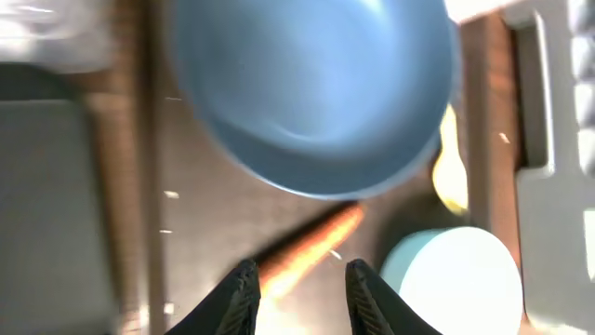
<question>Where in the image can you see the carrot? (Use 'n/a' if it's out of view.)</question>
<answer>311,247</answer>
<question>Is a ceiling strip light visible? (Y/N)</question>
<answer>N</answer>
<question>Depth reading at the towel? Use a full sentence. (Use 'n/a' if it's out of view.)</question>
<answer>n/a</answer>
